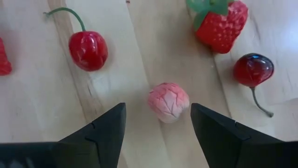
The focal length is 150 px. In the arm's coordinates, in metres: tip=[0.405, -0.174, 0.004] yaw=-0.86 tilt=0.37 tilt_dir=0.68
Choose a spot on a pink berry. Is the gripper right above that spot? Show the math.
Pink berry: at (168, 101)
Where the gripper would land: (162, 109)
Error right in the image ≈ 0.002 m
Error up in the image ≈ 0.007 m
Image right, in the arm's axes = (cos(yaw), sin(yaw)) = (cos(-0.86), sin(-0.86)) = (0.652, -0.758)
Image up, in the arm's axes = (-sin(yaw), cos(yaw)) = (0.758, 0.652)
Move = error right × image right + error up × image up = 0.002 × (0.652, -0.758) + 0.007 × (0.758, 0.652) = (0.007, 0.003) m
Goal = tip + move = (0.405, -0.174) + (0.007, 0.003) = (0.412, -0.171) m
Distance to move = √(0.007² + 0.003²) = 0.008 m
Lined up (within 0.02 m)? 0.008 < 0.02, so yes
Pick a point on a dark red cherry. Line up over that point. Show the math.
Dark red cherry: at (254, 69)
Where the gripper would land: (162, 109)
Error right in the image ≈ 0.061 m
Error up in the image ≈ 0.028 m
Image right, in the arm's axes = (cos(yaw), sin(yaw)) = (cos(-0.86), sin(-0.86)) = (0.652, -0.758)
Image up, in the arm's axes = (-sin(yaw), cos(yaw)) = (0.758, 0.652)
Move = error right × image right + error up × image up = 0.061 × (0.652, -0.758) + 0.028 × (0.758, 0.652) = (0.061, -0.028) m
Goal = tip + move = (0.405, -0.174) + (0.061, -0.028) = (0.466, -0.202) m
Distance to move = √(0.061² + (-0.028)²) = 0.067 m
Already lined up (within 0.02 m)? 0.067 ≥ 0.02, so no
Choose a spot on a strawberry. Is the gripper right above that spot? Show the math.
Strawberry: at (221, 23)
Where the gripper would land: (162, 109)
Error right in the image ≈ 0.033 m
Error up in the image ≈ 0.054 m
Image right, in the arm's axes = (cos(yaw), sin(yaw)) = (cos(-0.86), sin(-0.86)) = (0.652, -0.758)
Image up, in the arm's axes = (-sin(yaw), cos(yaw)) = (0.758, 0.652)
Move = error right × image right + error up × image up = 0.033 × (0.652, -0.758) + 0.054 × (0.758, 0.652) = (0.062, 0.010) m
Goal = tip + move = (0.405, -0.174) + (0.062, 0.010) = (0.467, -0.164) m
Distance to move = √(0.062² + 0.010²) = 0.063 m
Lined up (within 0.02 m)? 0.063 ≥ 0.02, so no
